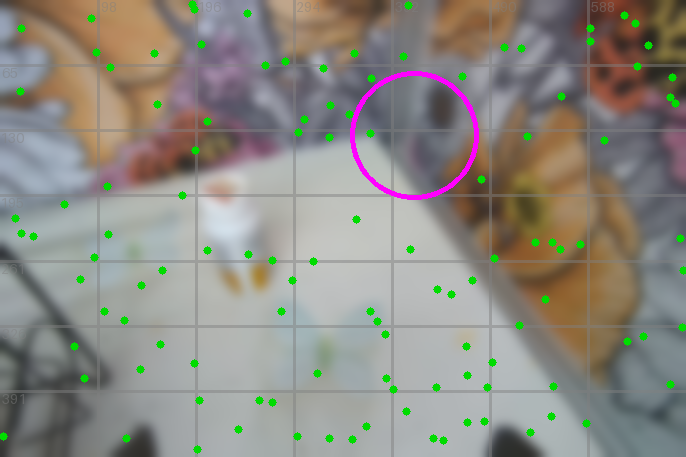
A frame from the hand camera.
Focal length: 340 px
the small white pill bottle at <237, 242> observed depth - 27.7 centimeters.
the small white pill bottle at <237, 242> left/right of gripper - Left.
